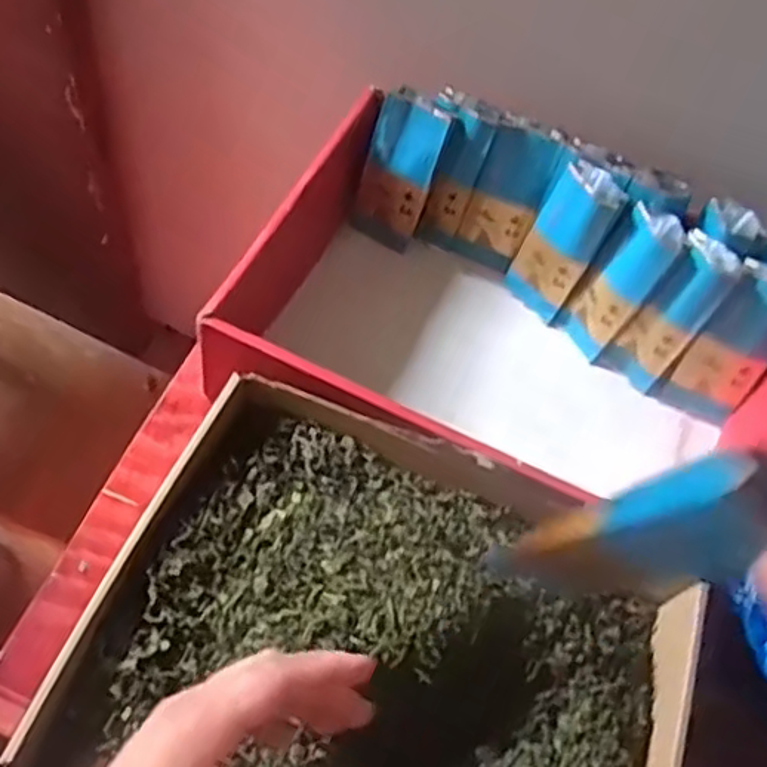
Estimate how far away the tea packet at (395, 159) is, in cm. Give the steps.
Opposite edges: (423, 97), (374, 239)
Physical size: about 12.4 cm
Size in the image = sqrt((423 - 374)^2 + (239 - 97)^2) = 150 px
Focal length: about 830 px
Depth = focal length * physical size / size in the image = 830 * 12.4 / 150 = 68.6 cm
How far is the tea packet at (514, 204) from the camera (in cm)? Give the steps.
Opposite edges: (536, 125), (480, 264)
Physical size: about 12.3 cm
Size in the image = sqrt((536 - 480)^2 + (264 - 125)^2) = 150 px
Depth = focal length * physical size / size in the image = 830 * 12.3 / 150 = 68.1 cm
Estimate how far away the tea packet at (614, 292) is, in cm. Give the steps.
Opposite edges: (671, 214), (577, 348)
Physical size: about 12.9 cm
Size in the image = sqrt((671 - 577)^2 + (348 - 214)^2) = 164 px
Depth = focal length * physical size / size in the image = 830 * 12.9 / 164 = 65.3 cm
